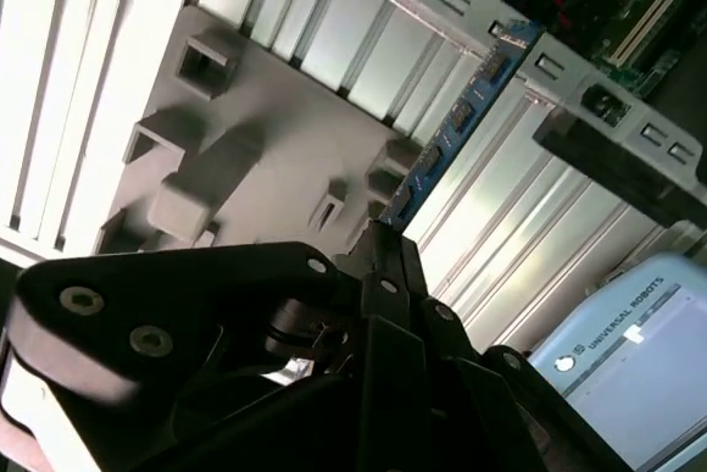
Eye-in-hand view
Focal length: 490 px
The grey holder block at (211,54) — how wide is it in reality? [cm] 4 cm
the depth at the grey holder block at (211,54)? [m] 0.31 m
